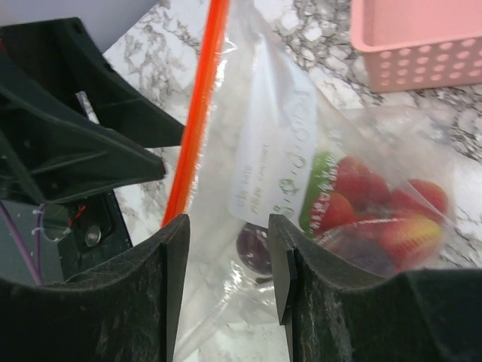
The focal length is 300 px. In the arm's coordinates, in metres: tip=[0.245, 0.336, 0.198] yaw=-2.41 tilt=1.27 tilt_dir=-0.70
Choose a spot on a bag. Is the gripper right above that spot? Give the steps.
Bag: pixel (362, 182)
Spot straight below the gripper: (304, 256)
Offset right in the image ≈ 0.065 m
Offset up in the image ≈ 0.033 m
Image right, in the arm's axes = (cos(yaw), sin(yaw)) = (cos(-2.41), sin(-2.41)) = (-0.744, -0.668)
Image up, in the arm's axes = (-sin(yaw), cos(yaw)) = (0.668, -0.744)
Move = offset right × image right + offset up × image up = 0.065 × (-0.744, -0.668) + 0.033 × (0.668, -0.744) = (-0.026, -0.068) m
New position = tip + move = (0.245, 0.336) + (-0.026, -0.068) = (0.219, 0.268) m
Distance to move = √((-0.026)² + (-0.068)²) = 0.073 m
Lined up (within 0.02 m)? 0.073 ≥ 0.02, so no
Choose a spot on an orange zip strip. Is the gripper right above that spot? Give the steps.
Orange zip strip: pixel (209, 56)
Spot straight below the gripper: (304, 256)
Offset right in the image ≈ -0.010 m
Offset up in the image ≈ 0.100 m
Image right, in the arm's axes = (cos(yaw), sin(yaw)) = (cos(-2.41), sin(-2.41)) = (-0.744, -0.668)
Image up, in the arm's axes = (-sin(yaw), cos(yaw)) = (0.668, -0.744)
Move = offset right × image right + offset up × image up = -0.010 × (-0.744, -0.668) + 0.100 × (0.668, -0.744) = (0.074, -0.068) m
New position = tip + move = (0.245, 0.336) + (0.074, -0.068) = (0.319, 0.268) m
Distance to move = √(0.074² + (-0.068)²) = 0.100 m
Lined up (within 0.02 m)? 0.100 ≥ 0.02, so no
